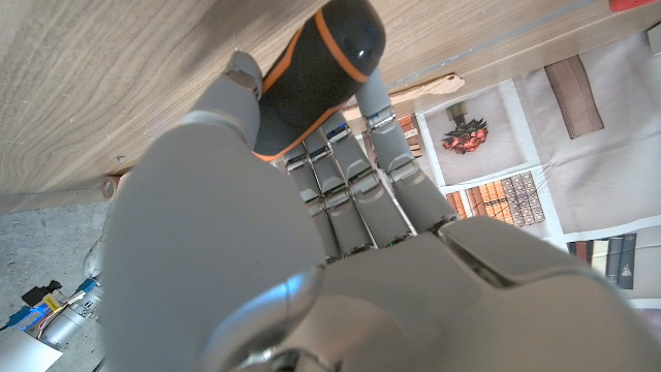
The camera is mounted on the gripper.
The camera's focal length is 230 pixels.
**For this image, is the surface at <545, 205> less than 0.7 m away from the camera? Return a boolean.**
True

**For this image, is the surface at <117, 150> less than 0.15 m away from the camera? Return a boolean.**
False

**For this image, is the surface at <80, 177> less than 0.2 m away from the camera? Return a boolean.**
False

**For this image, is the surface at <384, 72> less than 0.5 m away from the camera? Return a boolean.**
True

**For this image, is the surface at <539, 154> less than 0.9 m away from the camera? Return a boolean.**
True

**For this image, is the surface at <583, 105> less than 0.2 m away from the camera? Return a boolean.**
False

